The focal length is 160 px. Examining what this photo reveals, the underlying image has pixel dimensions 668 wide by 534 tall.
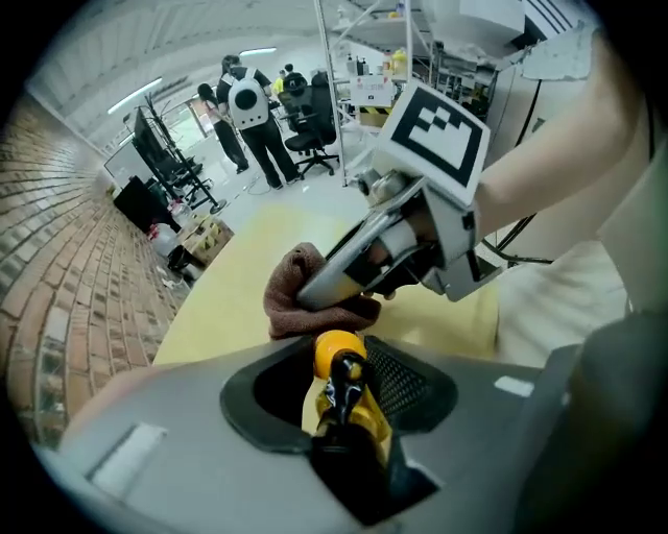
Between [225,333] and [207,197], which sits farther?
[207,197]

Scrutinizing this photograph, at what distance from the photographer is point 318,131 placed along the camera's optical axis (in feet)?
4.544

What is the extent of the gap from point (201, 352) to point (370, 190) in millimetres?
392

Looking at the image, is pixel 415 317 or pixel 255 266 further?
pixel 255 266

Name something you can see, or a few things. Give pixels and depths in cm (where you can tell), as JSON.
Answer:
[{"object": "cloth", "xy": [282, 298], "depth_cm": 13.8}, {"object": "small yellow bottle", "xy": [355, 412]}]

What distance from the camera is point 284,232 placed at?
13.74 inches

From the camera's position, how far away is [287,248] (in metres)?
0.322

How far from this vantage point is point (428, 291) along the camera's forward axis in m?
0.237

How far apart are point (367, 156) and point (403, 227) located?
6.518 feet

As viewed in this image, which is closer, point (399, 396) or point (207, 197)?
point (399, 396)

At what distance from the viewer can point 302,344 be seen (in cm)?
6.8

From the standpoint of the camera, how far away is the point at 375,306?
0.154 m

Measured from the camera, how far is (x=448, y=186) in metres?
0.082

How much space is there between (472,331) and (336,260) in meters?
0.251

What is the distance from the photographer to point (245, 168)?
2.291 m

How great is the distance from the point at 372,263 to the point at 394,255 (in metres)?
0.018

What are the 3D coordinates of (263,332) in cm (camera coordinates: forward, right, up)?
(24.1, -12.3, -11.9)

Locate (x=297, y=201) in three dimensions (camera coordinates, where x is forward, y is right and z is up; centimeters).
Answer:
(159.3, -40.4, 64.1)
